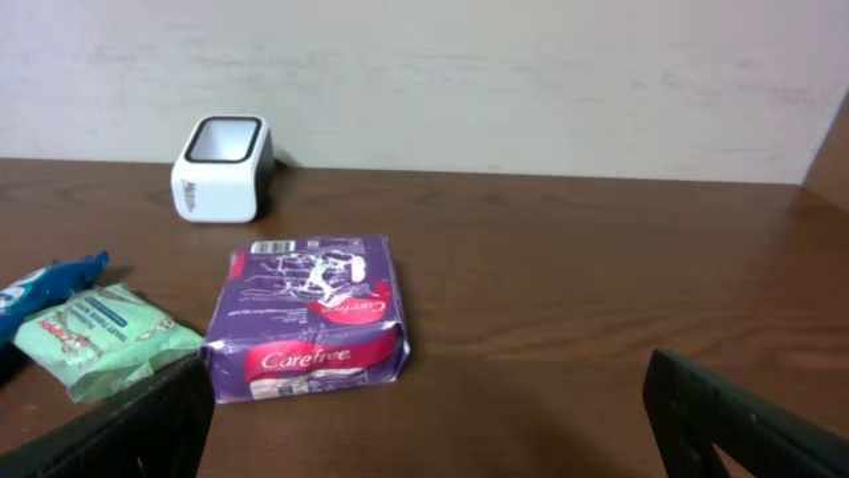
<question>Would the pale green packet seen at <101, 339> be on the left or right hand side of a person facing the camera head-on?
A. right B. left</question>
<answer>A.</answer>
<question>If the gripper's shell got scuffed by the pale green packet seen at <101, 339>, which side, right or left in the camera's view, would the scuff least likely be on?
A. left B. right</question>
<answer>B.</answer>
